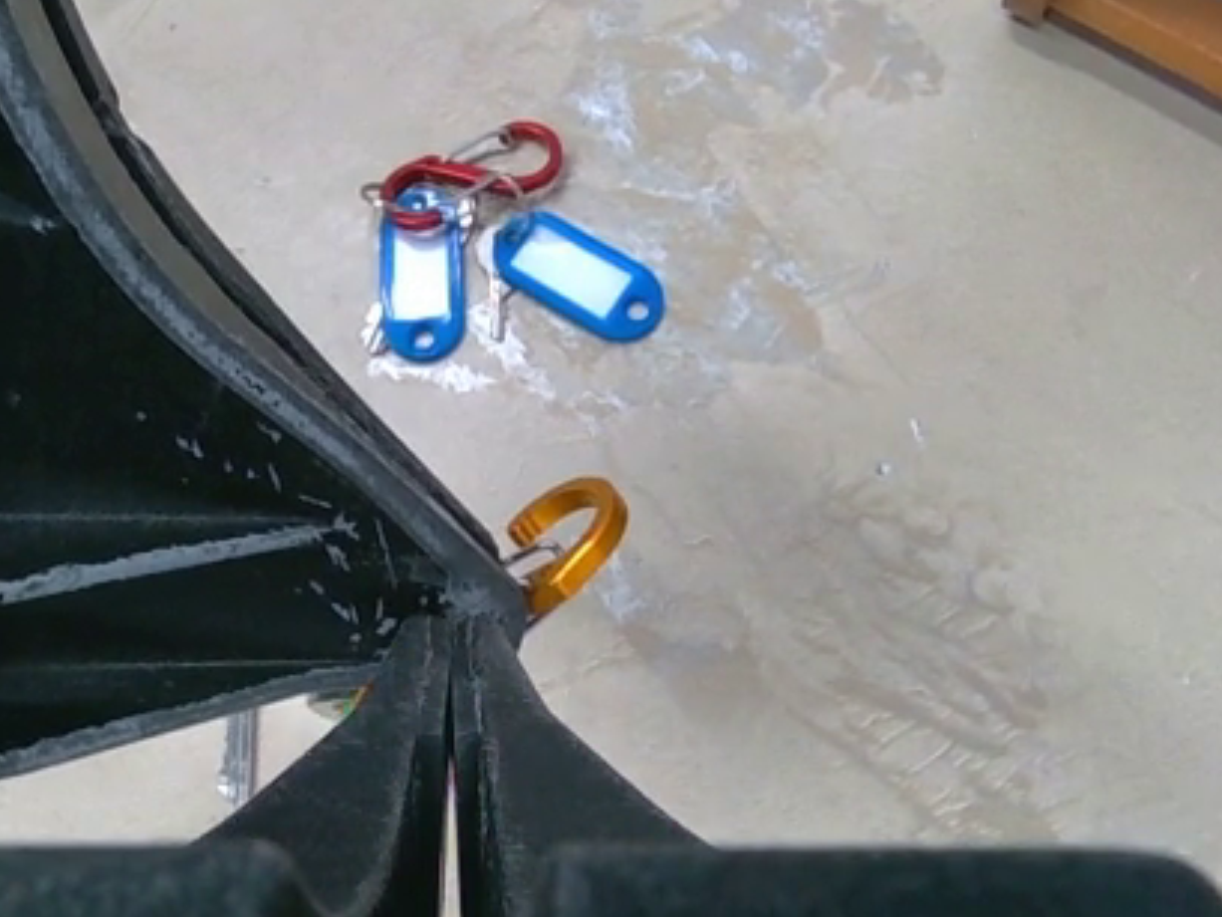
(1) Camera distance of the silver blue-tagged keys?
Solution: 30.8 cm.
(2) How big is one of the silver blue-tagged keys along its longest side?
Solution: 5.1 cm.
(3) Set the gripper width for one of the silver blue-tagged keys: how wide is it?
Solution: 2.4 cm.
